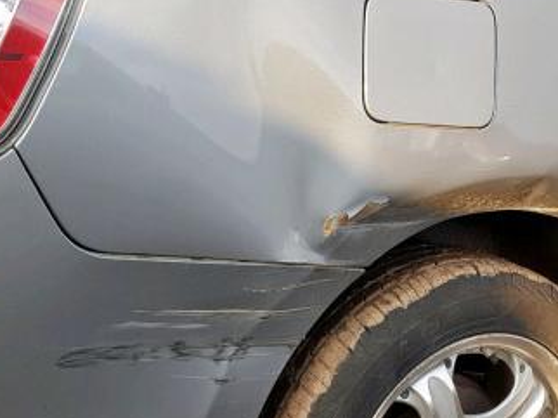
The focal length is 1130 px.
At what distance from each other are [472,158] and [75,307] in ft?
2.33

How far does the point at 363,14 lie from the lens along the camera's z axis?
1.80 metres

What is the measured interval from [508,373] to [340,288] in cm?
57

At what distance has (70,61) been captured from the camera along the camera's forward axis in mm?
1619

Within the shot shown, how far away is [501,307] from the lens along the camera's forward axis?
6.91ft

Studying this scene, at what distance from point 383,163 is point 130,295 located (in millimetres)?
456

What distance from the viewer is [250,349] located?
182cm

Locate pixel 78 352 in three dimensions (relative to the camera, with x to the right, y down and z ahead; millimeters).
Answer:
(-297, 215, 1705)

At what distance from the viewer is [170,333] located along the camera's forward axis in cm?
176

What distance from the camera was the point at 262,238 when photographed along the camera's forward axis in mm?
1763

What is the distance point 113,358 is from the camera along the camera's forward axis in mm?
1732

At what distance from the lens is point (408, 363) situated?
2007 mm

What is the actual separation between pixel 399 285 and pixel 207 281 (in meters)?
0.42

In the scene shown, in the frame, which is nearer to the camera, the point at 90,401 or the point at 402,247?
the point at 90,401

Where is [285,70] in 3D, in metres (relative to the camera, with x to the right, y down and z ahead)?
(0.01, -0.21, 1.74)

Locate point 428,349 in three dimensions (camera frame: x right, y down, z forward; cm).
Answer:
(27, 25, 203)

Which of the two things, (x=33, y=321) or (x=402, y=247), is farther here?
(x=402, y=247)

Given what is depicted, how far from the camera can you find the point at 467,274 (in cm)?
207

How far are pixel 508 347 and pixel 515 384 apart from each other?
0.11 meters

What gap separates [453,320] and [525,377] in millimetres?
289

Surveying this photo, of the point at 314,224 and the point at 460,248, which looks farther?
the point at 460,248
